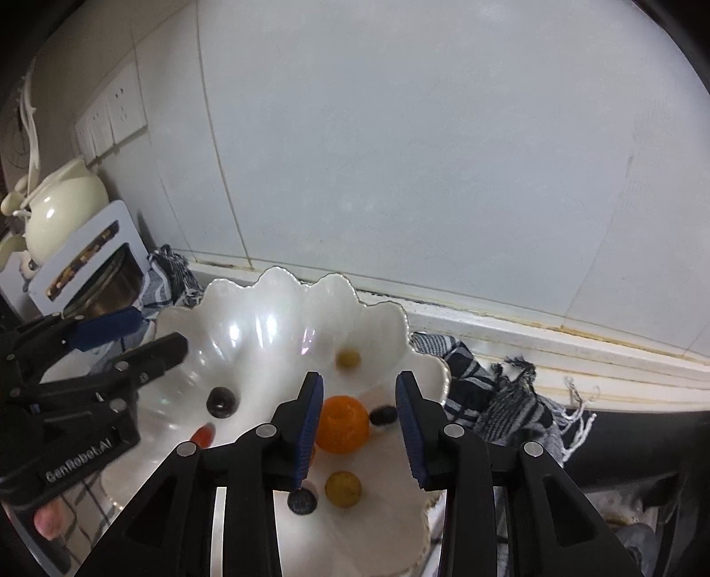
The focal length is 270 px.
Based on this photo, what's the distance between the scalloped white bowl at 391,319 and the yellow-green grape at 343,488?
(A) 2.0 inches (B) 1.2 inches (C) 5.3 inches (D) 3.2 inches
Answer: C
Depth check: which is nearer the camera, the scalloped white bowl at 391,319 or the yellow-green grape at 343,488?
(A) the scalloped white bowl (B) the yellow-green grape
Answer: B
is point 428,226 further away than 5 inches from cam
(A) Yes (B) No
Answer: A
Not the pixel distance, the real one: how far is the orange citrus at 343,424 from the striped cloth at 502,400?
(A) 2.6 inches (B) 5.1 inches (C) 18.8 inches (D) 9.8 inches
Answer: B
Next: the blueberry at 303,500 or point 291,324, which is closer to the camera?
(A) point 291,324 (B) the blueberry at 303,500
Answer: B
